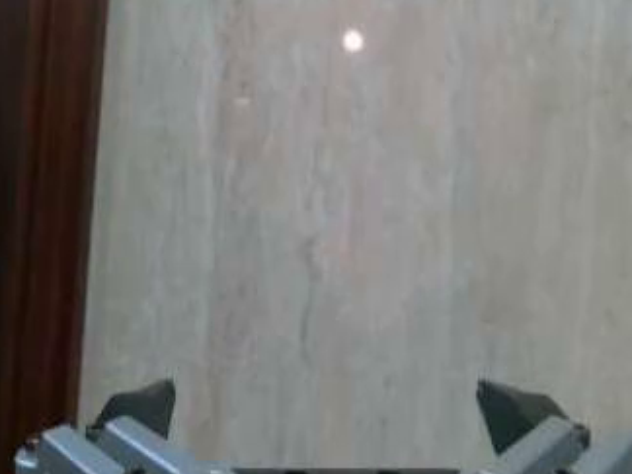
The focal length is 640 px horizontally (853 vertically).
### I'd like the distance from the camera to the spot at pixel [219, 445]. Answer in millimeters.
412

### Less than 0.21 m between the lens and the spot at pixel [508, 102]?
no

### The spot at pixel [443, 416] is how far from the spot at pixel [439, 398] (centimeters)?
0.8

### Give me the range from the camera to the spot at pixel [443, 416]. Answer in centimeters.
40.0

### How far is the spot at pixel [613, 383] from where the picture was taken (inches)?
15.4

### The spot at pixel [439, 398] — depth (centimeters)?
40.1

